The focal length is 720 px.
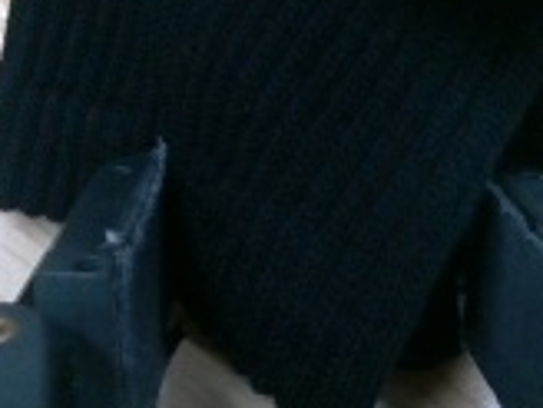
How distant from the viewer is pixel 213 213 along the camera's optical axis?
0.297ft

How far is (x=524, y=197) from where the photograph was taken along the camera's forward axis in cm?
8.2

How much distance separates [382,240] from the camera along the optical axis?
0.083m

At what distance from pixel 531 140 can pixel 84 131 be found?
5.7cm

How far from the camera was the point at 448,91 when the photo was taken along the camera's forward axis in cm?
7.8

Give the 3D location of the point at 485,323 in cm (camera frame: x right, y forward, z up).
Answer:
(2.5, 8.6, -1.4)

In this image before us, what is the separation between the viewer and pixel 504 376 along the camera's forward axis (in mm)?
82

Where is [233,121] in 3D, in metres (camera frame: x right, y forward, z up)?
(-0.005, 0.087, 0.010)

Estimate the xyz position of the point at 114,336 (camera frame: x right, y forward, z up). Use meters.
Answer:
(-0.015, 0.069, -0.013)

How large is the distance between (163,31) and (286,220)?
0.028 metres

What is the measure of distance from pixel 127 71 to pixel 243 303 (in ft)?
0.108

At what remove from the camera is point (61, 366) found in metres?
0.066

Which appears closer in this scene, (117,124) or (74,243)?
(74,243)

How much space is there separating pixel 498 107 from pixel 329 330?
32 mm

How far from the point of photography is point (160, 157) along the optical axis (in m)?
0.091

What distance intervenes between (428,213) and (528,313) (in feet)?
0.048

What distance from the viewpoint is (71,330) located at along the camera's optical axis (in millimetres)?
69

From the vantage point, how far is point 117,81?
93mm

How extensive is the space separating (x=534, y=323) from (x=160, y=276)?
0.137 feet
